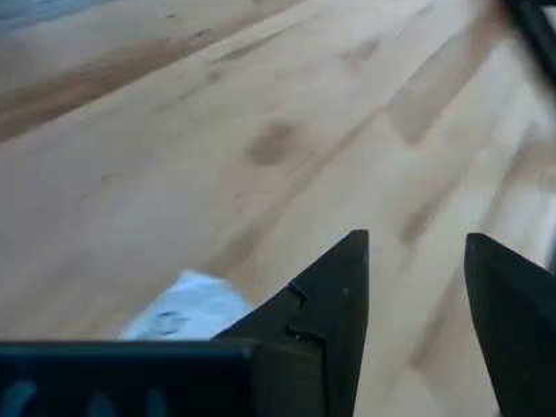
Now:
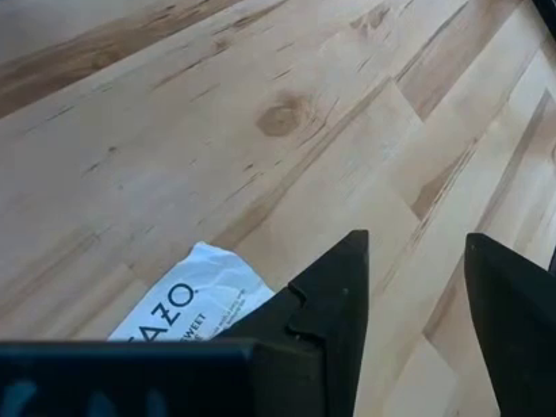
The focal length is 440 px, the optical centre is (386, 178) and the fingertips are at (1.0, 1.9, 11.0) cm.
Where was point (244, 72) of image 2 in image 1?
[236, 102]
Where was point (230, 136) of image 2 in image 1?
[222, 165]
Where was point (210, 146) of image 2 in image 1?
[201, 175]
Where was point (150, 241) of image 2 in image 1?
[140, 268]
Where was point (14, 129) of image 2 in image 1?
[12, 155]
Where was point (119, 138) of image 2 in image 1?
[114, 167]
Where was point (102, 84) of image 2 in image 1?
[98, 113]
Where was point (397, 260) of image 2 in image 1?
[384, 288]
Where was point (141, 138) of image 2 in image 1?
[135, 166]
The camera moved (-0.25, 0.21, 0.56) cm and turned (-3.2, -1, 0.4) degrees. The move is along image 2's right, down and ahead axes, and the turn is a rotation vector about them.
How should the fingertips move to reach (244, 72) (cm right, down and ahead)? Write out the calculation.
In image 1: (236, 102)
Lens distortion: small
Without the rotation = (236, 102) rotated by (3.2, 1, -0.4) degrees = (242, 78)
Parallax in y = 78 - 72 = 6 px, too small to triangulate
Depth ≈ 24.1 cm
Right of the camera = (x - centre x) × depth / focal length = (244 - 386) × 24.1 / 440 = -7.8 cm
Down from the camera = (y - centre y) × depth / focal length = (72 - 178) × 24.1 / 440 = -5.8 cm
From the fingertips = (right, down, depth) - fingertips = (-7.8, -5.8, 24.1) - (1.0, 1.9, 11.0) = (-8.8, -7.7, 13.1) cm
Would closing now pinch that exact spot? no
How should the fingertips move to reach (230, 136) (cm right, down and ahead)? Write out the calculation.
In image 1: (222, 165)
Lens distortion: small
Without the rotation = (222, 165) rotated by (3.2, 1, -0.4) degrees = (230, 142)
Parallax in y = 142 - 136 = 6 px, too small to triangulate
Depth ≈ 22.6 cm
Right of the camera = (x - centre x) × depth / focal length = (230 - 386) × 22.6 / 440 = -8.0 cm
Down from the camera = (y - centre y) × depth / focal length = (136 - 178) × 22.6 / 440 = -2.2 cm
From the fingertips = (right, down, depth) - fingertips = (-8.0, -2.2, 22.6) - (1.0, 1.9, 11.0) = (-9.0, -4.1, 11.6) cm
Would closing now pinch that exact spot? no
